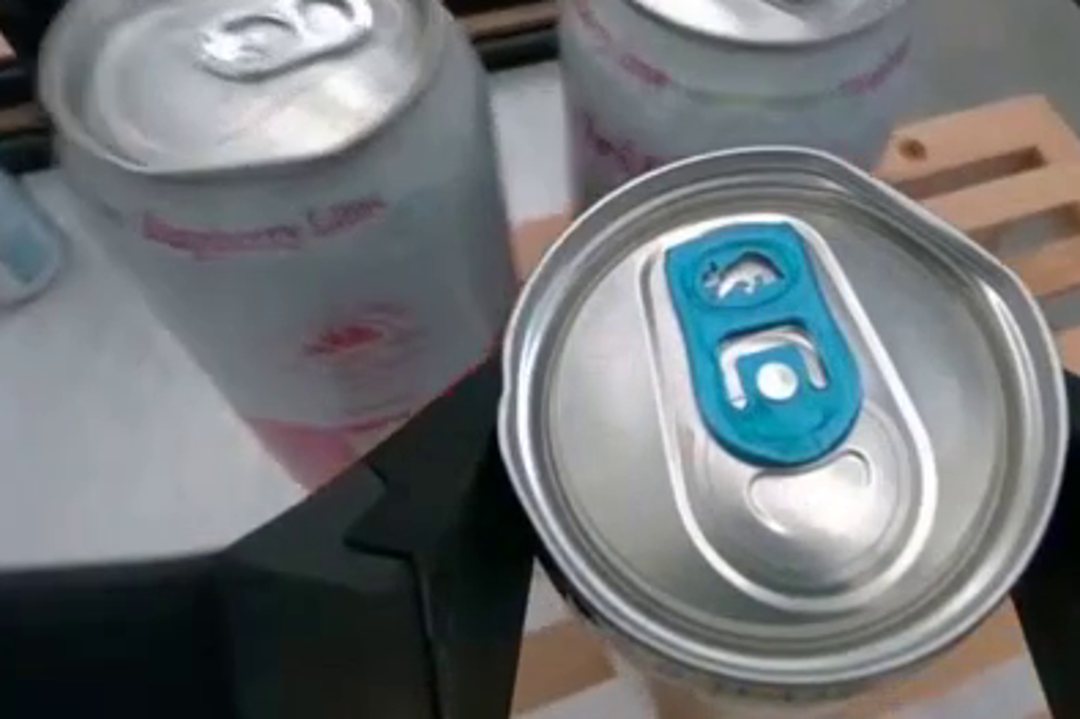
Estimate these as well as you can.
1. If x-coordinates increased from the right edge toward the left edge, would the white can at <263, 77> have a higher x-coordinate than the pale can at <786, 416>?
yes
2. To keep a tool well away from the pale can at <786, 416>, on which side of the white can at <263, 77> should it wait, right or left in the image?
left
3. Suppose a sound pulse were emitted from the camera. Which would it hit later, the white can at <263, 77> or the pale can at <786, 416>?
the white can
